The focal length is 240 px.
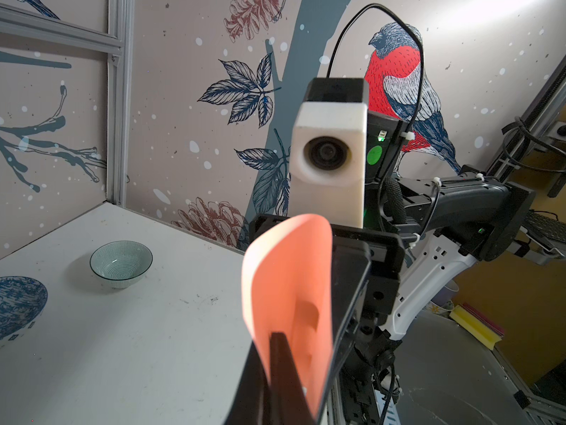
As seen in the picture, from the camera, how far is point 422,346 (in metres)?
0.681

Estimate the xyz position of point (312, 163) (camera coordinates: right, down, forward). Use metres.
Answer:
(0.014, -0.022, 0.115)

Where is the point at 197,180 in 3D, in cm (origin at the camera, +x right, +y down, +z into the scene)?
(-27.1, -9.6, 73.7)

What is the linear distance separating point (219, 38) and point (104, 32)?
28.5 cm

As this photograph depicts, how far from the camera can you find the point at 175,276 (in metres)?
0.584

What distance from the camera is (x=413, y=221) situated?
26.0 centimetres

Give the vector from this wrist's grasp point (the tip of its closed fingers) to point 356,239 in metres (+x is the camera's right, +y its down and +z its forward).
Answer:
(0.047, -0.034, 0.049)

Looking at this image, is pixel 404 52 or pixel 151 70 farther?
pixel 151 70

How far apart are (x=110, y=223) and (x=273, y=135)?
51.3cm

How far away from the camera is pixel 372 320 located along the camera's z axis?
16.2cm

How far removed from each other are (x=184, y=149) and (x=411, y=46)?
2.089 feet

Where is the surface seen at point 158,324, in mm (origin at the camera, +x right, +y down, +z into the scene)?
(-250, 210, 471)

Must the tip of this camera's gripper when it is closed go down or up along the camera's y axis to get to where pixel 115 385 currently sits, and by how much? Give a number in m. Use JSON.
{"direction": "down", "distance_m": 0.207}

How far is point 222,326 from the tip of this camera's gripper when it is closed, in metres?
0.479

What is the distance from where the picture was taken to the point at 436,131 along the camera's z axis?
63.0 centimetres

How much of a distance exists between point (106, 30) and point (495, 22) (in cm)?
90.3

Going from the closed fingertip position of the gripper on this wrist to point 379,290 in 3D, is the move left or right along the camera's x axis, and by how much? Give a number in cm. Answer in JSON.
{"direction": "right", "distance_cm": 6.5}

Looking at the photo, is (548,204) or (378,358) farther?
(548,204)

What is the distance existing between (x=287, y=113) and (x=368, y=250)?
56.7 cm

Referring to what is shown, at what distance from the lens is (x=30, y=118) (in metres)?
0.482

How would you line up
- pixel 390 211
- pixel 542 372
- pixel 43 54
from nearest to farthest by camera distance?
pixel 390 211 < pixel 43 54 < pixel 542 372

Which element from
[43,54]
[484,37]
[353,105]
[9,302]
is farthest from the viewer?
[484,37]

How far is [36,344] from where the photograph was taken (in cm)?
37.4

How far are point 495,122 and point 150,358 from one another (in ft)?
2.976

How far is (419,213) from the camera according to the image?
0.900 feet

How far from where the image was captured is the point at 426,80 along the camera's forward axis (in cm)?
58.3

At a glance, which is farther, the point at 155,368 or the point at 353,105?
the point at 155,368
